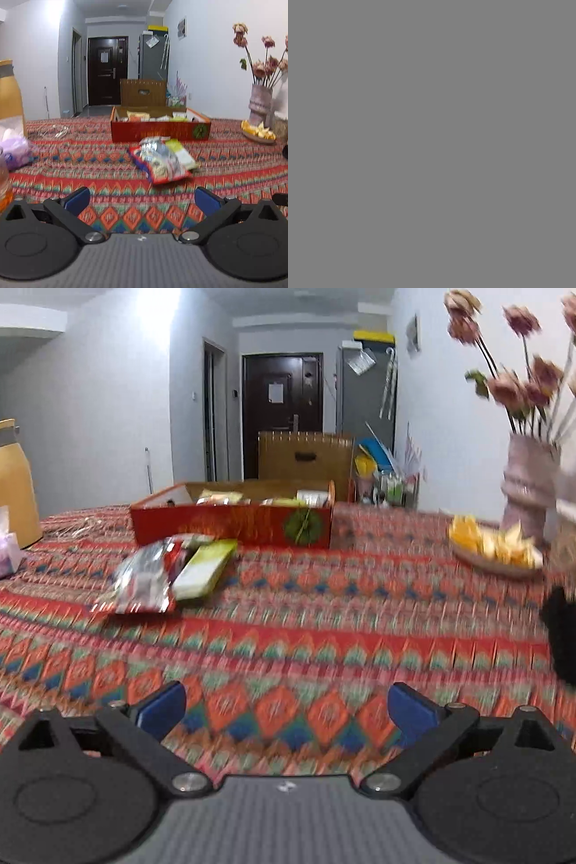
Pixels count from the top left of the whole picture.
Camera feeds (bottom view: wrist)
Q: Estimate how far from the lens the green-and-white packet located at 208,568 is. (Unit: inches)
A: ~14.9 in
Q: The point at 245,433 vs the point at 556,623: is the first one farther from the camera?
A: yep
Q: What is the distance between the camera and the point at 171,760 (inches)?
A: ~2.3 in
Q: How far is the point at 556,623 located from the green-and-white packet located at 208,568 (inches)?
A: ~15.7 in
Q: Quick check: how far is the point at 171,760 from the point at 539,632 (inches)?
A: ~15.3 in
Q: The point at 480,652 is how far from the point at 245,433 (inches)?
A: ~195.5 in
